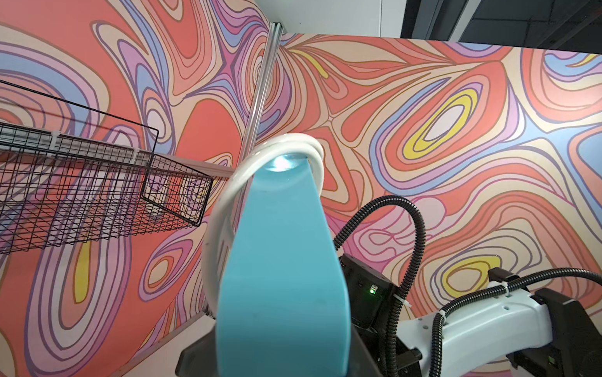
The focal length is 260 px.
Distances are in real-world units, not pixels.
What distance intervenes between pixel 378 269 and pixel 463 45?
62.9 cm

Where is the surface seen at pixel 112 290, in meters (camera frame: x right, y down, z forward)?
(-0.401, 0.201, 0.531)

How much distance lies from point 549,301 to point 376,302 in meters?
0.229

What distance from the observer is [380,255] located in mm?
784

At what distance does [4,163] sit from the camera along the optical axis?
0.316 m

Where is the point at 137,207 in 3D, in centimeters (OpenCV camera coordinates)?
(-34.7, 3.7, 52.6)

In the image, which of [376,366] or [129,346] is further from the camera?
[129,346]

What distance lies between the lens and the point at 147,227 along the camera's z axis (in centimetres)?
57.9

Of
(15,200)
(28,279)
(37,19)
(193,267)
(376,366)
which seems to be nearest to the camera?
(376,366)

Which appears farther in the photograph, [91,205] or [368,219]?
[368,219]

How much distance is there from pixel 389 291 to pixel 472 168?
0.578m

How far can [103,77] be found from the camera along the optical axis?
40.9 centimetres

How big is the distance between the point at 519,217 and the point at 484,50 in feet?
1.369

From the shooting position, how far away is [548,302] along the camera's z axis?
35.6 centimetres

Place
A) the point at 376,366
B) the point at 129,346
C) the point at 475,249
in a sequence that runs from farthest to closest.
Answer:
1. the point at 475,249
2. the point at 129,346
3. the point at 376,366

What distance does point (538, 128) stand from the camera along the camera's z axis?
704 millimetres

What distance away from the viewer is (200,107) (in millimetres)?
653

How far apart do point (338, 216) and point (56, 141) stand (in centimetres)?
67.9

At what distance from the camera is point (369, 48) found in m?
0.797

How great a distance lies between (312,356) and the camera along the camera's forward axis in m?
0.065

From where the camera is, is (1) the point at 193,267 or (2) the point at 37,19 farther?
(1) the point at 193,267

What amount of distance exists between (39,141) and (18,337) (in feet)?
0.993

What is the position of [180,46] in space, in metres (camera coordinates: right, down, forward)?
(-0.274, -0.301, 0.548)
